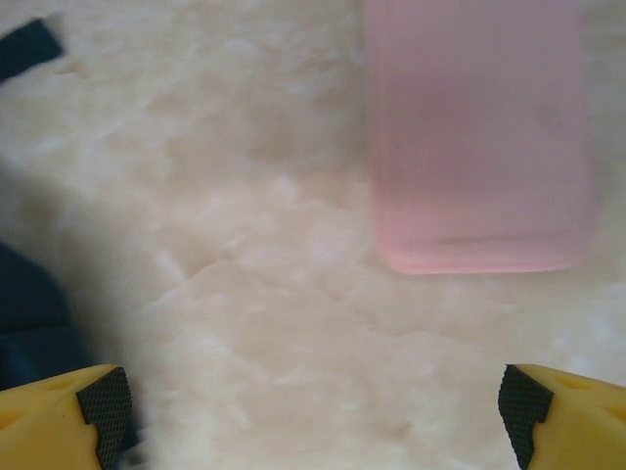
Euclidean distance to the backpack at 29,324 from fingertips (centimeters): 17.1
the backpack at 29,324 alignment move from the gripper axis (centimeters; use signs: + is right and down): -14.1, 4.8
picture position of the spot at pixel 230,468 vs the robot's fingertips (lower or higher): lower
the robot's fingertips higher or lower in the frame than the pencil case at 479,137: lower
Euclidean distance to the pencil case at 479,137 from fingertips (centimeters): 15.6
